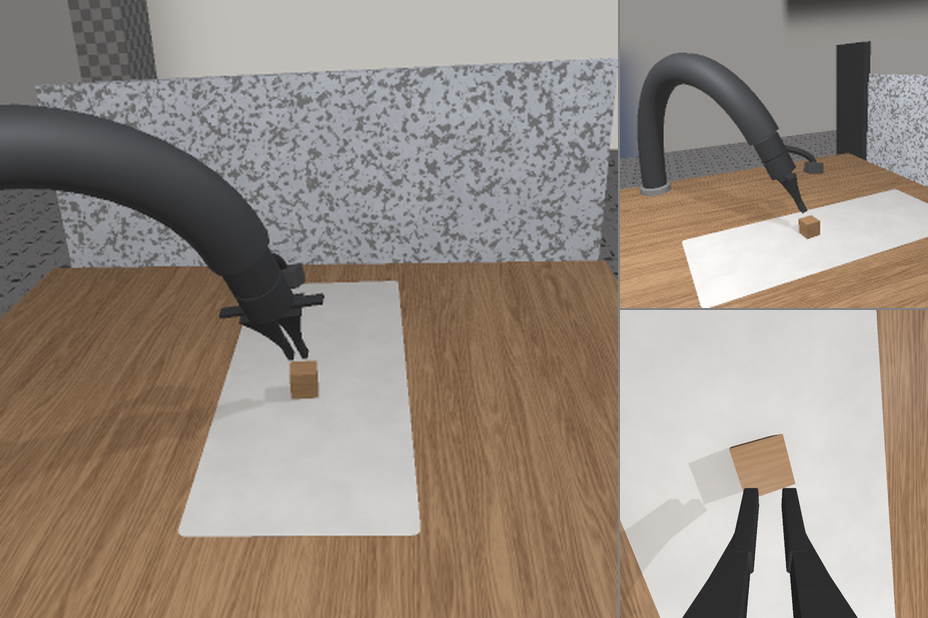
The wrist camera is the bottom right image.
Given the gripper's current pointing direction, how far ahead of the fingertips is the block at <763, 464>? [cm]
Answer: 2.5
The block at <763, 464> — how much sideways and how much up or down to line up? [cm] Count right and up as positive.
Answer: [-0.4, +0.4]
